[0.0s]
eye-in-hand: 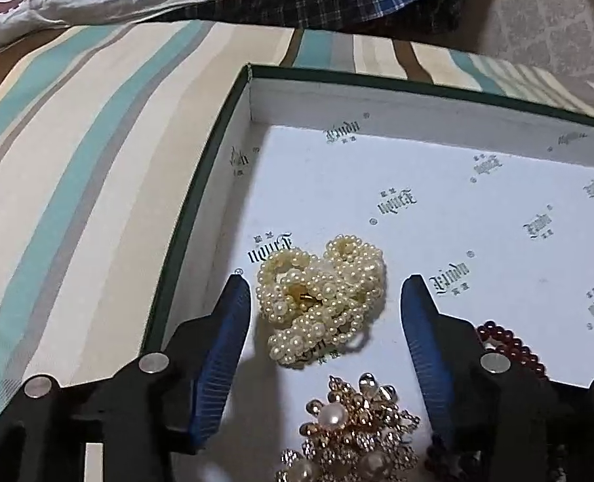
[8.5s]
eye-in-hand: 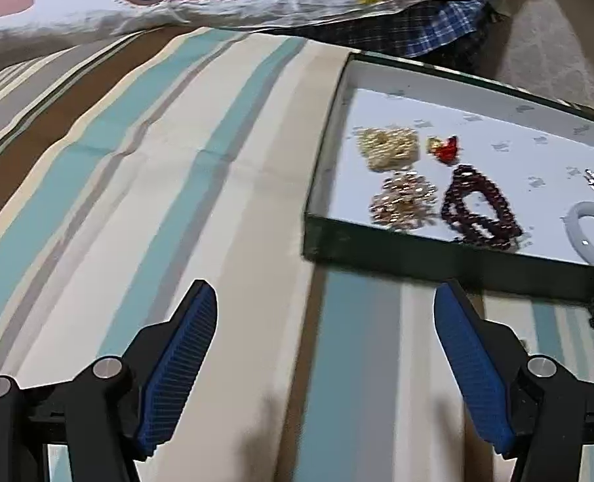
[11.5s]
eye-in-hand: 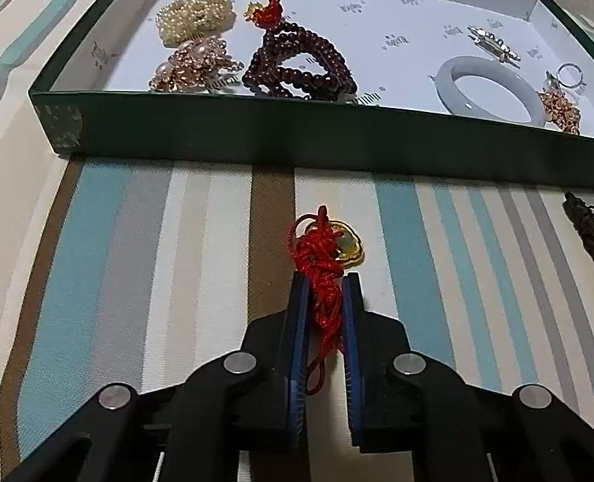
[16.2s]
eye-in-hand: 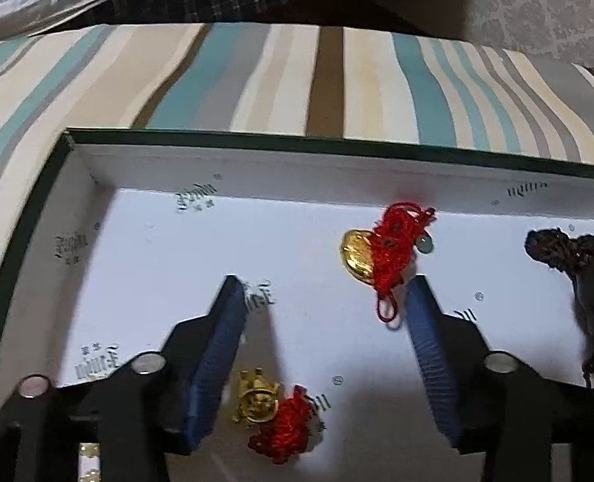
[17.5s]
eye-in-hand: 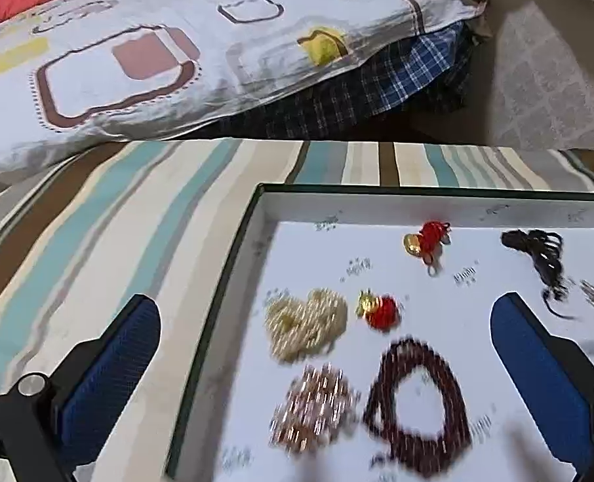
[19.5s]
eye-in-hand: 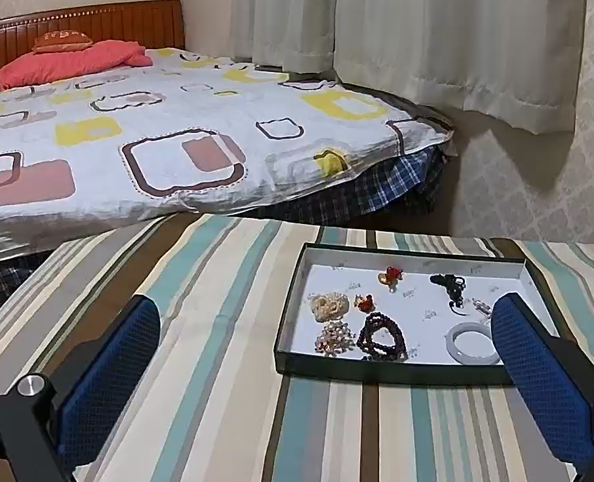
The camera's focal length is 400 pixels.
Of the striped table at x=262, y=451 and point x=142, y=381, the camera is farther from point x=142, y=381.
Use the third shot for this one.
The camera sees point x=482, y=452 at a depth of 2 inches.
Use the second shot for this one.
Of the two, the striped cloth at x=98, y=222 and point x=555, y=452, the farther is the striped cloth at x=98, y=222.
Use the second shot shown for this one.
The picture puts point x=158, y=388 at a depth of 3 inches.
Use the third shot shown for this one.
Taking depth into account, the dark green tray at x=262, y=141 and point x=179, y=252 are 2 inches apart.
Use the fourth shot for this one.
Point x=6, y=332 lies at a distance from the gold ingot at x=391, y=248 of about 5 inches.
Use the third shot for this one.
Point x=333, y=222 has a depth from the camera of 6 inches.
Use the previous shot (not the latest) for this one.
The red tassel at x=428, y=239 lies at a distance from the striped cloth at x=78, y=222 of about 12 inches.
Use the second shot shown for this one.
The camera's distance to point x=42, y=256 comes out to 8 inches.
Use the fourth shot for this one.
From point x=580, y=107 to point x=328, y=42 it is 7 inches.
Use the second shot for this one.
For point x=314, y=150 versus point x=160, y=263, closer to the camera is point x=160, y=263.
